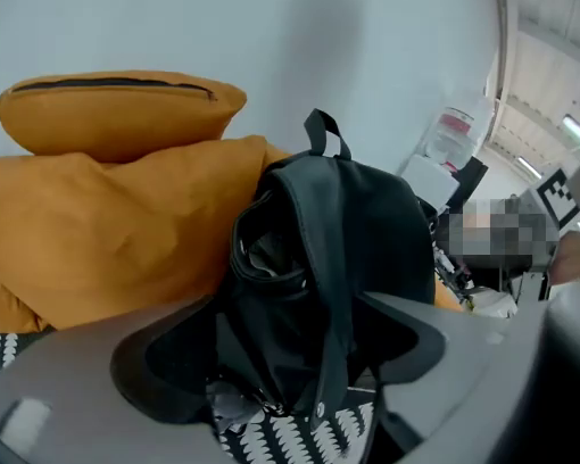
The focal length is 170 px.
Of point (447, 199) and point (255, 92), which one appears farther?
point (447, 199)

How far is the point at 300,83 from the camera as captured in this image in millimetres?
322

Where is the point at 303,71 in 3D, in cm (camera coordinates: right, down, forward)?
(3.0, -37.3, 29.9)

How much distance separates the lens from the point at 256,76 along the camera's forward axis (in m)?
0.271

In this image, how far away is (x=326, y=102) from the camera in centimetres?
39.1

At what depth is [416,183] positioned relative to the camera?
76.5 cm

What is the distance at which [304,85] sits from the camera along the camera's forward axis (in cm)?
32.9

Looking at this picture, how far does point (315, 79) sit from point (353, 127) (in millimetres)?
231

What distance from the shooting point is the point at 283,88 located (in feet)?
1.032

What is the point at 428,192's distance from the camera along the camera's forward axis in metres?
0.730

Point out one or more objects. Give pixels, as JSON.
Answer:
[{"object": "black backpack", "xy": [349, 232]}]

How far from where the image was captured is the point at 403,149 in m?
0.741

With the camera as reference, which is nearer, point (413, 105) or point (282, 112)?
point (282, 112)

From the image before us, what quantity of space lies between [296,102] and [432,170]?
0.785m

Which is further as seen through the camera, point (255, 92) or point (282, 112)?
point (282, 112)

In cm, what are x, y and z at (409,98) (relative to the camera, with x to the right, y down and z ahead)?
(51.2, -55.4, 50.7)

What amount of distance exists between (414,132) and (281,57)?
2.674 feet

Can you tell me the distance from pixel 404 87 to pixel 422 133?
16.01 inches
